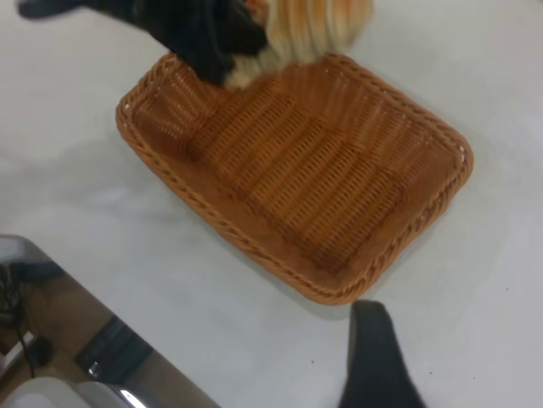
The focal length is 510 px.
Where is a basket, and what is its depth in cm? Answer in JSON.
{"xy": [305, 178], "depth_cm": 54.4}
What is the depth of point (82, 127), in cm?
60.6
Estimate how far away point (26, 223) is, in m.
0.57
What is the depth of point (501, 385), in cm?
47.2
